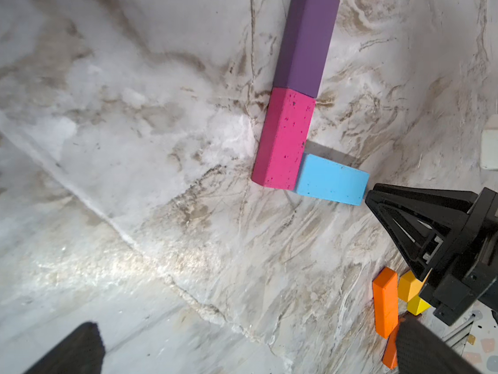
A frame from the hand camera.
the purple block at 314,5 from fingertips, gripper axes: 2 inches right / 3 inches up / 6 inches forward
the pink block at 282,139 from fingertips, gripper axes: 1 inch right / 1 inch up / 5 inches forward
the orange block at 384,286 horizontal side vs hand: right
depth at the orange block at 384,286: 13 inches
